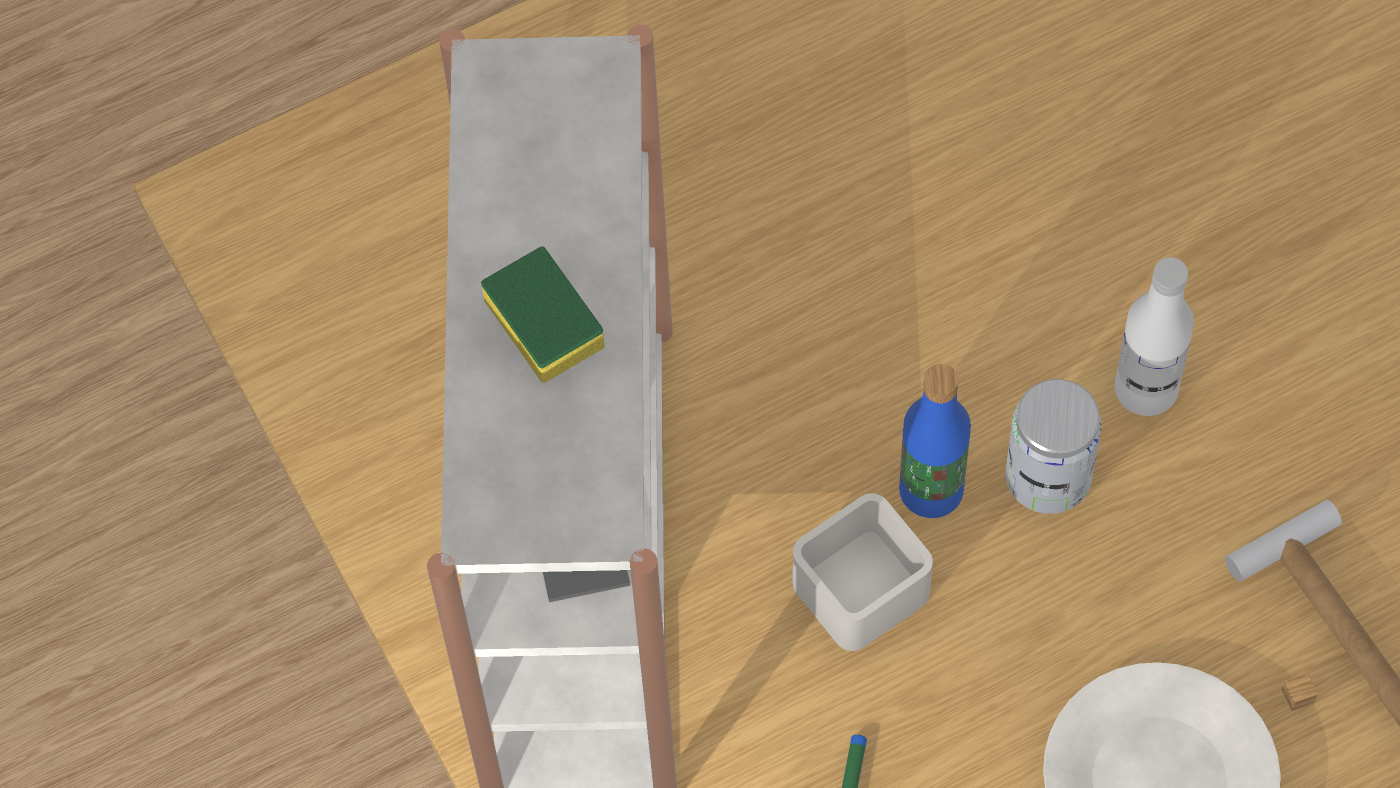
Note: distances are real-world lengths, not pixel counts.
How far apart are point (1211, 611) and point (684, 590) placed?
1.576 feet

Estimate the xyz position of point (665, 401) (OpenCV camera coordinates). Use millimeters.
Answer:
(-32, 7, 3272)

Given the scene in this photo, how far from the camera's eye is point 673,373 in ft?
10.776

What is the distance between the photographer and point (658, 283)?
125.67 inches

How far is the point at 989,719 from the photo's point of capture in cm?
312.7

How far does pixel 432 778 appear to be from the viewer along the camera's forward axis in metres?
3.908

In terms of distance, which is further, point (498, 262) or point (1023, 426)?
point (1023, 426)

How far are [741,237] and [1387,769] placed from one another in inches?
31.10

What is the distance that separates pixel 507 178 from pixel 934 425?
1.660 feet

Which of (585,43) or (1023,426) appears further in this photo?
(1023,426)

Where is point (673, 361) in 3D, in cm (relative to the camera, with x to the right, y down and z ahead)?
(-2.5, -3.1, 329.0)

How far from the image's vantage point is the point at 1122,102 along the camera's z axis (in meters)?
3.402

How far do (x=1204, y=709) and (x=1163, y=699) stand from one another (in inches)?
1.47

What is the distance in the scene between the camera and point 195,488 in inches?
160.27

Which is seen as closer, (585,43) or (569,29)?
(585,43)

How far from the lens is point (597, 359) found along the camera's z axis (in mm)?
2697

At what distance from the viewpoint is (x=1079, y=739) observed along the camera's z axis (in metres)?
3.104
